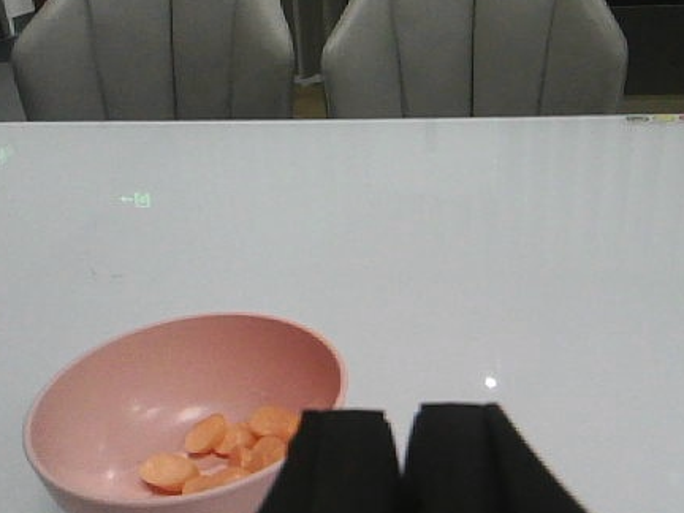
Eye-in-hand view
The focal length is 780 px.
1. For this image, determine the depth of point <564, 412>.
~401 millimetres
2. Could you estimate how far point <236, 290> is from the camera?
~546 millimetres
3. Relative to the camera, is point <632, 502> nearer than point <333, 236>? (Y/N)
Y
4. What's the as-the-crow-flies distance from point <564, 412> to point <478, 436>?
~313 millimetres
5. In this image, is point <143, 444> over 240 millimetres away from the camera? (Y/N)
Y
6. Is it point <472, 205> or point <478, 436> that's farther from the camera?
Point <472, 205>
7. What distance separates point <632, 502> from point <472, 205>?
~352 millimetres
